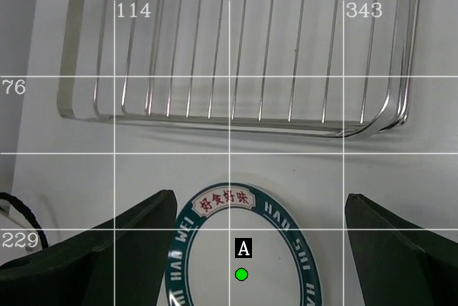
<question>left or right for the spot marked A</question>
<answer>left</answer>
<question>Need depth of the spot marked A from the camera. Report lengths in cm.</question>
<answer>31.1 cm</answer>
